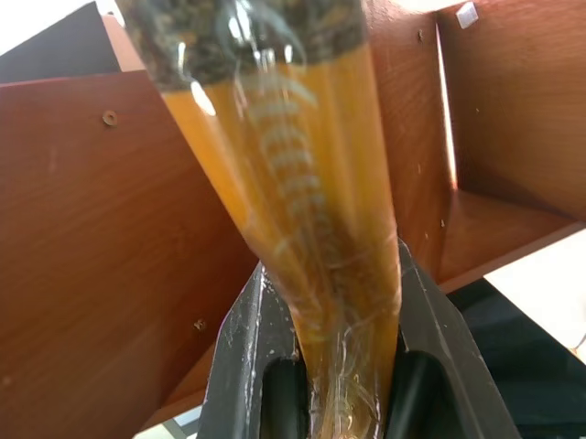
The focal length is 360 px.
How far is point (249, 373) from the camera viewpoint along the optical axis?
59 mm

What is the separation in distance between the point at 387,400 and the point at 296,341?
2.0 centimetres

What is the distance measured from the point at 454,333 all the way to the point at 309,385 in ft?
0.089

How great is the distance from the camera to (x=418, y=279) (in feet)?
0.248

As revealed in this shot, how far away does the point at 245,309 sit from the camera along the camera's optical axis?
0.232ft

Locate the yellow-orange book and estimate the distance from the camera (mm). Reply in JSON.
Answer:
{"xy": [294, 182], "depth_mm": 58}

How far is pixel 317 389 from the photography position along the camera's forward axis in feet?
0.211

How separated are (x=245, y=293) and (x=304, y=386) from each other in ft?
0.070

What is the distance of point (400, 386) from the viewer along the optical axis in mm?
63

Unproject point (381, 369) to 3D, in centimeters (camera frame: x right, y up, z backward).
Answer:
(1.5, -2.6, -6.3)

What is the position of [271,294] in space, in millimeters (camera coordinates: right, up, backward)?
(-4, -15, -72)

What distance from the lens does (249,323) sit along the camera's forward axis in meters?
0.068

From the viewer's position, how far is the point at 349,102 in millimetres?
54

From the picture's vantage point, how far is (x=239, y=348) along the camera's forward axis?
64 mm
